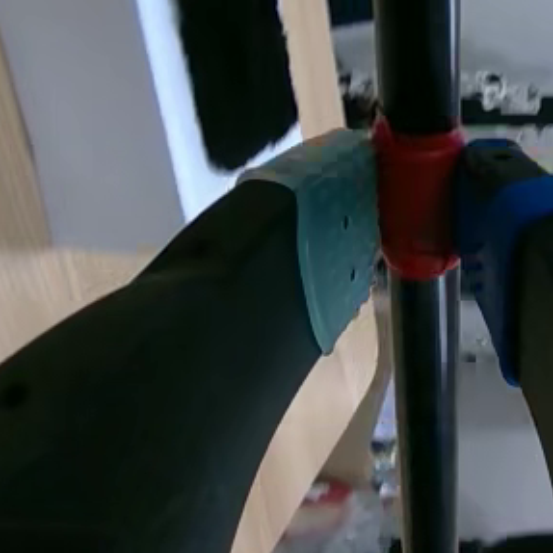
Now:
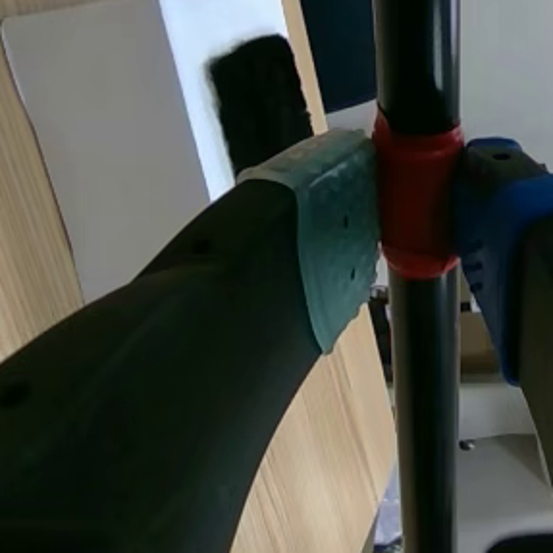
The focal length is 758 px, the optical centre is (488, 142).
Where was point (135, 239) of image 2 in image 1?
[91, 147]
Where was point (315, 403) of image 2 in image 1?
hidden
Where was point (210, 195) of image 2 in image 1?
[163, 112]
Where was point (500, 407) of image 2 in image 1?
hidden
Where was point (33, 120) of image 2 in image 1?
out of view
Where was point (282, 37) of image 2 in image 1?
out of view
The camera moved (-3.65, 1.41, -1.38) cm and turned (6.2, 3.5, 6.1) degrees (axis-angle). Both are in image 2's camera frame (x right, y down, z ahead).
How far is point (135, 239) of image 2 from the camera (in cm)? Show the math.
In image 1: (91, 147)
Lens distortion: small
Without the rotation = (91, 147) rotated by (-6.2, -3.5, -6.1) degrees = (33, 278)
Disparity in x = 33 - 135 = -102 px
Pixels from centre = 33 - 488 = -455 px
Depth = (focal length * move right - pixels from centre * move ahead) / disparity = (758 * (-3.65) - (-455) * (-1.38)) / (-102) = (-2766.7 - 627.9) / (-102) = -3394.6 / (-102) = 33.3 cm
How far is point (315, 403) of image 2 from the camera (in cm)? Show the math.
In image 1: hidden, so can't triangulate
Depth ~ 55.8 cm
